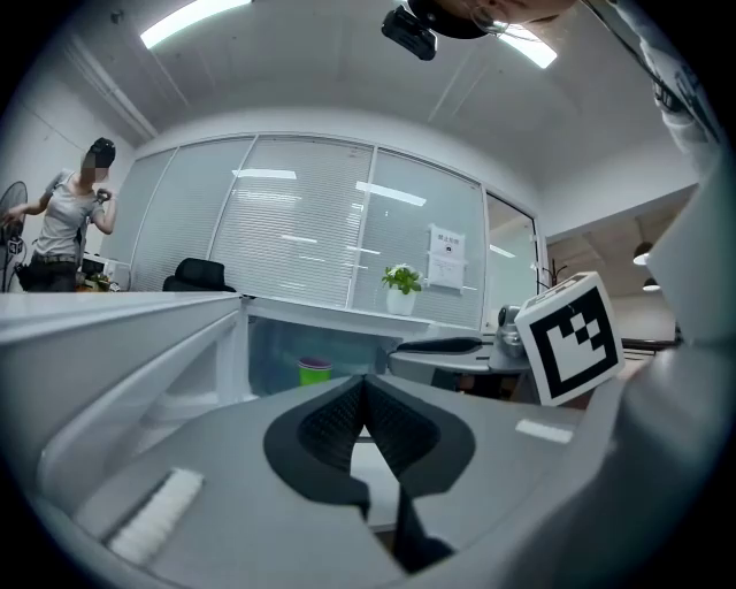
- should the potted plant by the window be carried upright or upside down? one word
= upright
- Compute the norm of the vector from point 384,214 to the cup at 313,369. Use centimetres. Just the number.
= 119
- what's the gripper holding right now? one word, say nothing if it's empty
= nothing
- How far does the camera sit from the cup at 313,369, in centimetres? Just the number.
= 30
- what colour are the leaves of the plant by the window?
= the leaves are green.
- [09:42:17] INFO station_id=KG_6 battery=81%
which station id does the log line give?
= the station id is KG_6.
